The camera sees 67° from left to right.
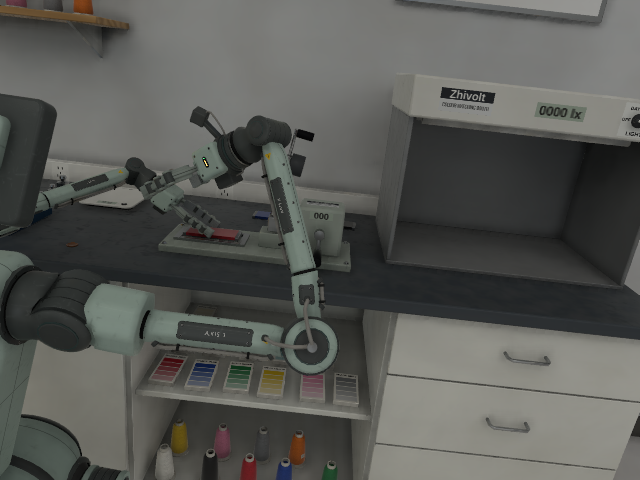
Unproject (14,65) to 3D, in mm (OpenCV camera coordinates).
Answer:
(-1059, -605, 1683)

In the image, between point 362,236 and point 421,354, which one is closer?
point 421,354

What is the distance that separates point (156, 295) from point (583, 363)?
1154mm

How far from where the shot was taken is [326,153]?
1.75 m

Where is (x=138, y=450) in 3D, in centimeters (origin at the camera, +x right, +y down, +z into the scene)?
(-52.5, 60.9, 140.6)

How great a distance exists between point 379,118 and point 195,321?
118.9 cm

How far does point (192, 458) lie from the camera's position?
5.169 feet

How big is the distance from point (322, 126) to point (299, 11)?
1.238ft

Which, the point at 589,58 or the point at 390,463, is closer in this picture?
the point at 390,463

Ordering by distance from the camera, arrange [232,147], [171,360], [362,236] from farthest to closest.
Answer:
[362,236] → [171,360] → [232,147]

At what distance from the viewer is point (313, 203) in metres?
1.29

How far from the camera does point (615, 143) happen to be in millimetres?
1300

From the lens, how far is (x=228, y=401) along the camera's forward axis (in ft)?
4.33

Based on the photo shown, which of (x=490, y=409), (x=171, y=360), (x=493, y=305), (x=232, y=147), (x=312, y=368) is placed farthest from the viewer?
(x=171, y=360)

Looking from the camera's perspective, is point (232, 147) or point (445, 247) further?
point (445, 247)

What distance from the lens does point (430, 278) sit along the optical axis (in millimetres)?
1280

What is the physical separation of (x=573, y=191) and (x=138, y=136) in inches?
60.26

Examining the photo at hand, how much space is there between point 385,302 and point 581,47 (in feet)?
3.77

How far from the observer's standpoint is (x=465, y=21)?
1586 mm

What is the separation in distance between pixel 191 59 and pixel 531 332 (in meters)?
1.36

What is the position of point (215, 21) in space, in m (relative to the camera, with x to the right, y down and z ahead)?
(-0.347, -0.726, 1.613)

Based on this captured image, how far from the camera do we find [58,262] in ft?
3.73

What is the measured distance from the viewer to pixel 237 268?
120.9 cm
